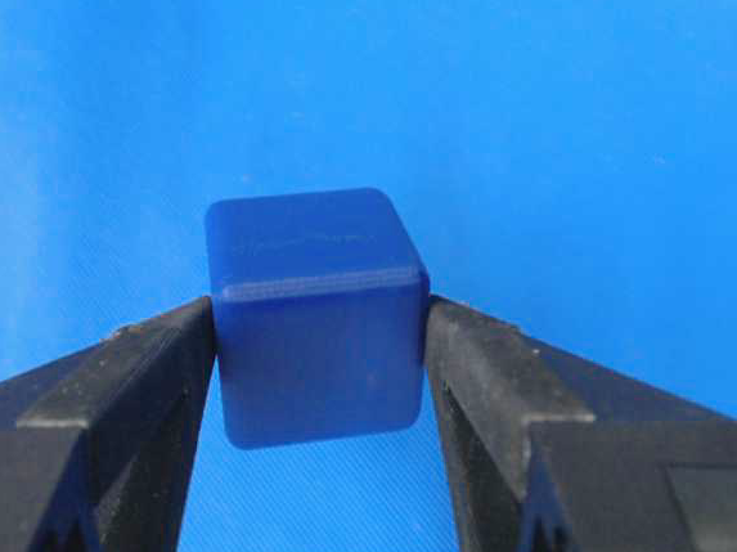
* **the blue block width estimate:** 33 mm
* **depth of the blue block:** 127 mm
